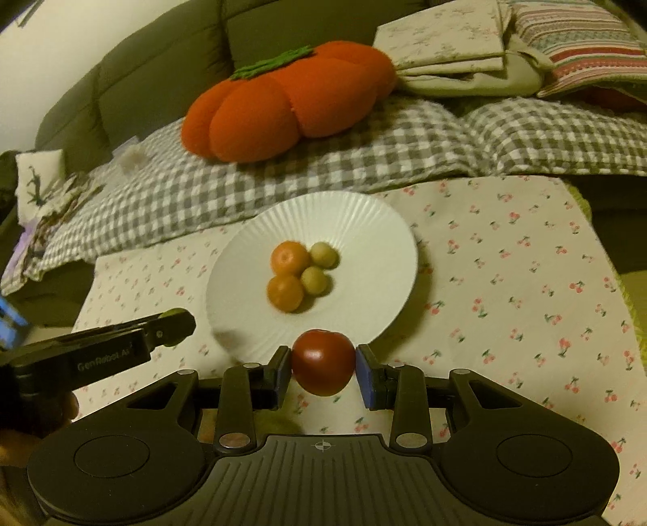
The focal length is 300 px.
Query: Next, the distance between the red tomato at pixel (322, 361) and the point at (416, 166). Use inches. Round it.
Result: 12 inches
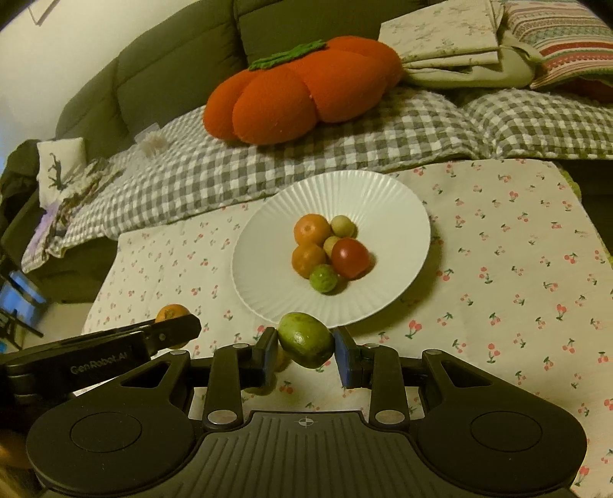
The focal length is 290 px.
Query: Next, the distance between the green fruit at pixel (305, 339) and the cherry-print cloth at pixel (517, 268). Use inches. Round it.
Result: 9 inches
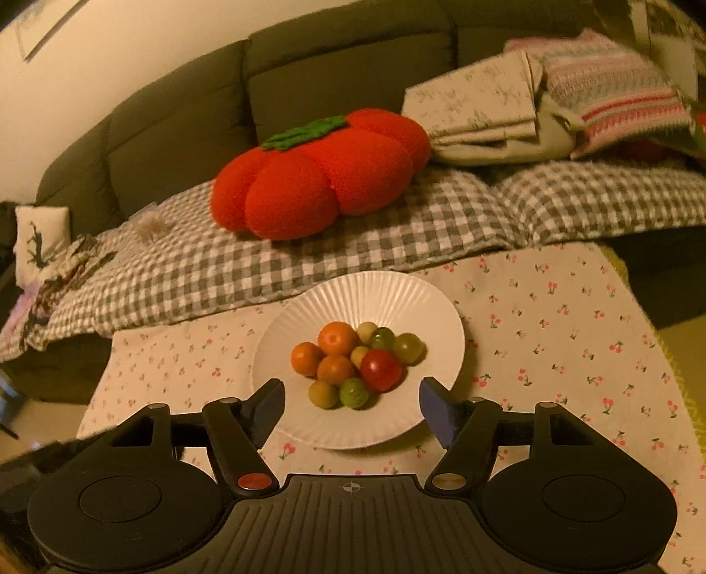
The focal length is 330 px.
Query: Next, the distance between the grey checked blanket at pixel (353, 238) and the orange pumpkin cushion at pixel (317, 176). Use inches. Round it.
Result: 4 inches
